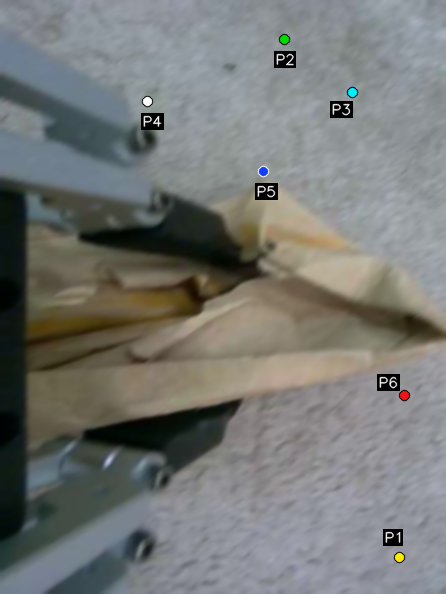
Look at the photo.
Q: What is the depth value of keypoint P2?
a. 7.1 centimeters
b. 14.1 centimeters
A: b.
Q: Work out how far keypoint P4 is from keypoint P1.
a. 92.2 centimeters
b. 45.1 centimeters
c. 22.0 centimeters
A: c.
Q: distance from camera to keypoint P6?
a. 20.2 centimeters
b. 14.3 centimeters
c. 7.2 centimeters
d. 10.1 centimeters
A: b.
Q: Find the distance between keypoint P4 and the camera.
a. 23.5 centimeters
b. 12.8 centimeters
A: b.
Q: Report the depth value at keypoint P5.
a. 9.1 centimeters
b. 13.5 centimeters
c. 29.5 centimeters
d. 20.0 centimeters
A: b.
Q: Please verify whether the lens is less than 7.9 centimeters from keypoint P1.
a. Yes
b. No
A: b.
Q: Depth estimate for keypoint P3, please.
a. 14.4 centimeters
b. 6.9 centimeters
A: a.
